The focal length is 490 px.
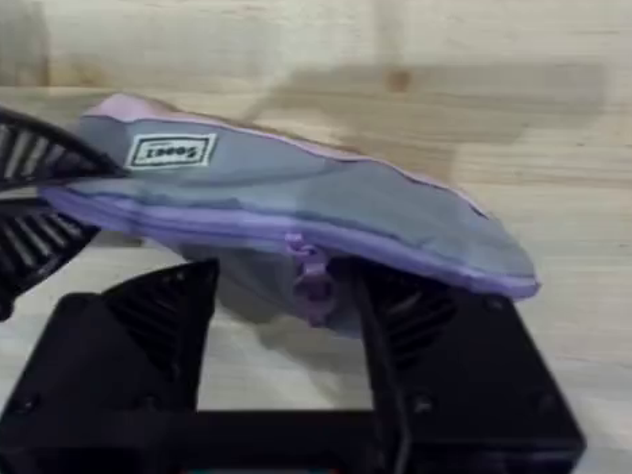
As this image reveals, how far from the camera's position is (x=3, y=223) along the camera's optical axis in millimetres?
179

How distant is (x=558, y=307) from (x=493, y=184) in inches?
3.03

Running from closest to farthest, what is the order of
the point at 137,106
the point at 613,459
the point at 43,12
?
the point at 137,106
the point at 43,12
the point at 613,459

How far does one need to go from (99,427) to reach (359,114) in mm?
205

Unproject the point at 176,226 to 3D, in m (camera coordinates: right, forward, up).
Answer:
(-0.057, 0.199, 0.004)

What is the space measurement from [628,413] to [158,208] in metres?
0.277

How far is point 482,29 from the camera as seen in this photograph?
25.3 cm

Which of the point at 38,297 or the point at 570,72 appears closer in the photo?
the point at 570,72

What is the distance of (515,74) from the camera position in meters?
0.257

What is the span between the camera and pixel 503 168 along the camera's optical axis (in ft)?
0.875

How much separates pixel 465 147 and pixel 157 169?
0.158 metres

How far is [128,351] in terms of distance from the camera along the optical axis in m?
0.124

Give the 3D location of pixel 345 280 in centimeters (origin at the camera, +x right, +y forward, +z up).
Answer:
(1.1, 19.4, -1.7)

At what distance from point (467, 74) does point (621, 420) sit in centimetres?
21.0

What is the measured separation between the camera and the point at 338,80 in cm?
26.2

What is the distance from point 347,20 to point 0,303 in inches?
8.13

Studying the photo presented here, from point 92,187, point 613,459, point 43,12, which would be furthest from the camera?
point 613,459

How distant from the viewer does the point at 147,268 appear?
0.287 meters

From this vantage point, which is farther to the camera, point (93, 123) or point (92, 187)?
point (93, 123)

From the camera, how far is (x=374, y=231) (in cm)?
19.5

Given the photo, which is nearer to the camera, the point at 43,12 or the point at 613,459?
the point at 43,12

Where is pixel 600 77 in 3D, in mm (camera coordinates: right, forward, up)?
(141, 255, 80)

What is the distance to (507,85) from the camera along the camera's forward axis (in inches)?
10.17
